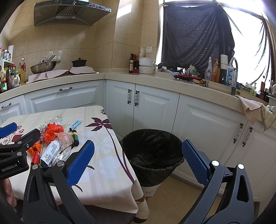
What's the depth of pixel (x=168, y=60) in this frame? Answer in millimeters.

1161

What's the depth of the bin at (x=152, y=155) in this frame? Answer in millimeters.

537

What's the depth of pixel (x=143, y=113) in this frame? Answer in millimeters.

796

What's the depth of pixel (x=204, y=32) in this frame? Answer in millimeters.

782

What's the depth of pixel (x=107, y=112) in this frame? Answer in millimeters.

1122

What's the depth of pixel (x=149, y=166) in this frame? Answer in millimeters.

459

